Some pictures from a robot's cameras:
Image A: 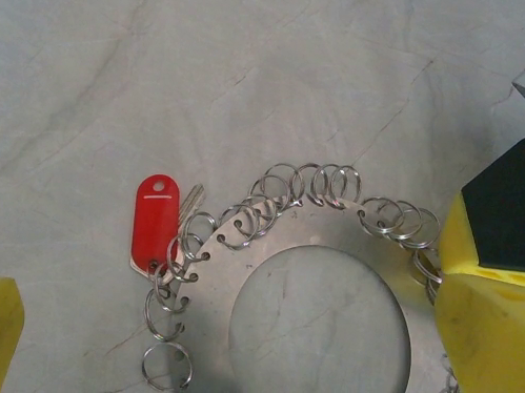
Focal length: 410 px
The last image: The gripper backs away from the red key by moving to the right.
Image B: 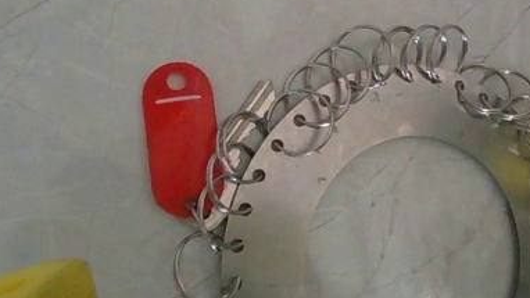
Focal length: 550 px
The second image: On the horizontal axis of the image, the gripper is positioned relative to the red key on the right.
